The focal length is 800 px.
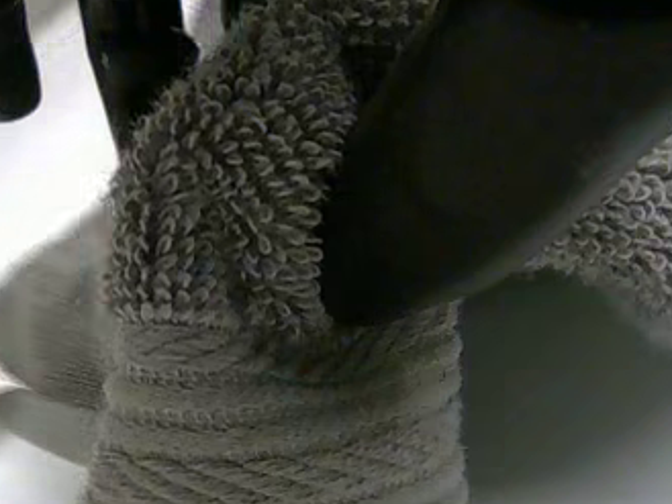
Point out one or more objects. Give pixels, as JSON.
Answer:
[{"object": "towel", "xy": [274, 462]}]

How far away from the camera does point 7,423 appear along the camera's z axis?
0.289m

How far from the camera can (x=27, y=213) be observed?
425 mm

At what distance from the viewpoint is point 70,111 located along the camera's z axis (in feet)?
1.683

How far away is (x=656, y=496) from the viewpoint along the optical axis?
0.190m

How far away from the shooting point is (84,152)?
1.495 feet

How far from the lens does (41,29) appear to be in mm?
666
